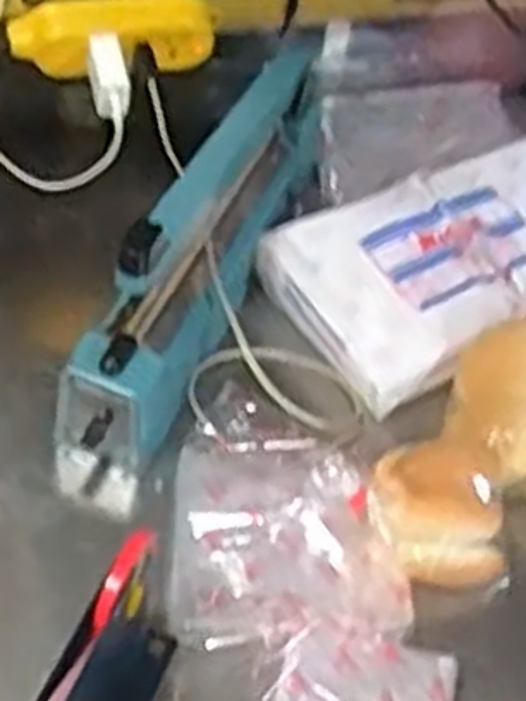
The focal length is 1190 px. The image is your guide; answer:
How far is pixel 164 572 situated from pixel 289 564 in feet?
0.31

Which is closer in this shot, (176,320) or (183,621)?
(183,621)

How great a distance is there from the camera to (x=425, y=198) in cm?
109.3

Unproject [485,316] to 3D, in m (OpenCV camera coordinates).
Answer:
(0.187, -0.027, 1.021)

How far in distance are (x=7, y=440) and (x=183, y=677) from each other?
0.27m

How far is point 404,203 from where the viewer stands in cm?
108.9

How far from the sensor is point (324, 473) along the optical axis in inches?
34.68

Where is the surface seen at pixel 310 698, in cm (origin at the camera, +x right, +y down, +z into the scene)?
(3.4, 24.5, 82.3)

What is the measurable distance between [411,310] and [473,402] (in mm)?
103

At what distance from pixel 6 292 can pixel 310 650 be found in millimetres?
436

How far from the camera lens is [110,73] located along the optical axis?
98.7 cm

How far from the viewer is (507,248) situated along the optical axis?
3.470ft

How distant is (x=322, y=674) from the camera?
82.7cm

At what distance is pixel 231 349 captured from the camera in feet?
3.37

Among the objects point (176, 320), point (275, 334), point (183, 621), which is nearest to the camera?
point (183, 621)

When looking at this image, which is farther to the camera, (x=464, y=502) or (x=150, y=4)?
(x=150, y=4)

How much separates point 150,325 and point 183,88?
13.30 inches

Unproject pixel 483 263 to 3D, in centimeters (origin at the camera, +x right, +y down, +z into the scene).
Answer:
(19.0, -7.3, 105.1)

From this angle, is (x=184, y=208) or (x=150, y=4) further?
(x=150, y=4)

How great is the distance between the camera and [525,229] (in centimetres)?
106.8

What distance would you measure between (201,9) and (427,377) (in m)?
0.36

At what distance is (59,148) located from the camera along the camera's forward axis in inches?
50.55

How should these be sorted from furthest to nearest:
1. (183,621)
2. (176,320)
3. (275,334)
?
(275,334)
(176,320)
(183,621)
